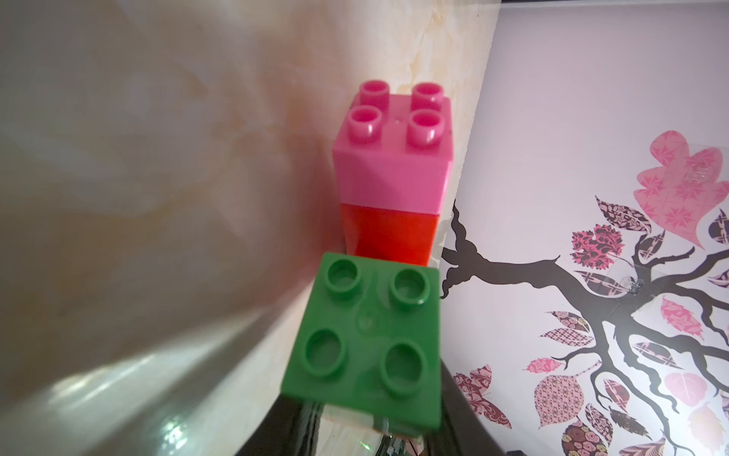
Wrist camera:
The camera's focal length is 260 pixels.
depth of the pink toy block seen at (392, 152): 7 centimeters
